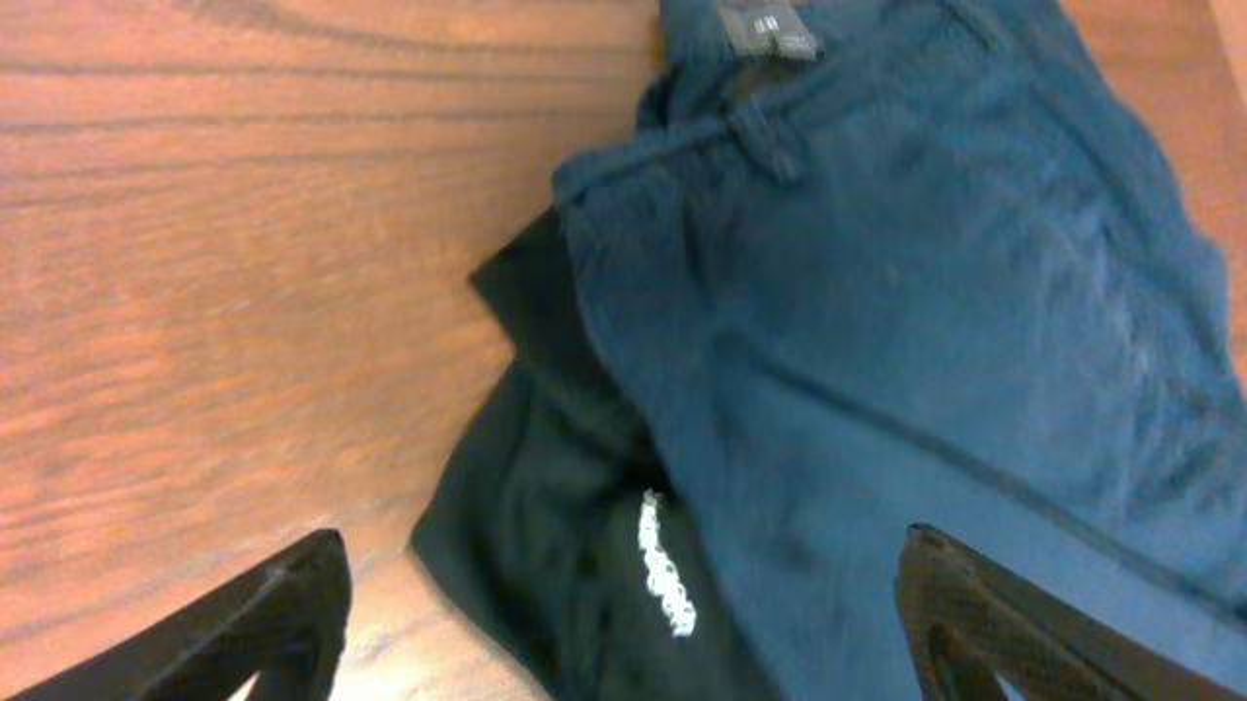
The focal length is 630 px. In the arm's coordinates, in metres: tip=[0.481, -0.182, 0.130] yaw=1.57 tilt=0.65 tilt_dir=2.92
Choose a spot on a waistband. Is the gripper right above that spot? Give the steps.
Waistband: pixel (680, 145)
Spot straight below the gripper: (556, 522)
Error right in the image ≈ 0.036 m
Error up in the image ≈ 0.124 m
Image right, in the arm's axes = (cos(yaw), sin(yaw)) = (cos(1.57), sin(1.57)) = (0.001, 1.000)
Image up, in the arm's axes = (-sin(yaw), cos(yaw)) = (-1.000, 0.001)
Move = error right · image right + error up · image up = 0.036 · (0.001, 1.000) + 0.124 · (-1.000, 0.001) = (-0.124, 0.036) m
Goal = tip + move = (0.481, -0.182) + (-0.124, 0.036) = (0.357, -0.146) m
Distance to move = √((-0.124)² + 0.036²) = 0.129 m
Lined up (within 0.02 m)? 0.129 ≥ 0.02, so no
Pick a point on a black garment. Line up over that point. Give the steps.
Black garment: pixel (546, 526)
Spot straight below the gripper: (556, 522)
Error right in the image ≈ -0.003 m
Error up in the image ≈ -0.002 m
Image right, in the arm's axes = (cos(yaw), sin(yaw)) = (cos(1.57), sin(1.57)) = (0.001, 1.000)
Image up, in the arm's axes = (-sin(yaw), cos(yaw)) = (-1.000, 0.001)
Move = error right · image right + error up · image up = -0.003 · (0.001, 1.000) + (-0.002) · (-1.000, 0.001) = (0.002, -0.003) m
Goal = tip + move = (0.481, -0.182) + (0.002, -0.003) = (0.483, -0.185) m
Distance to move = √(0.002² + (-0.003)²) = 0.004 m
Lined up before moving (within 0.02 m)? 0.004 < 0.02, so yes
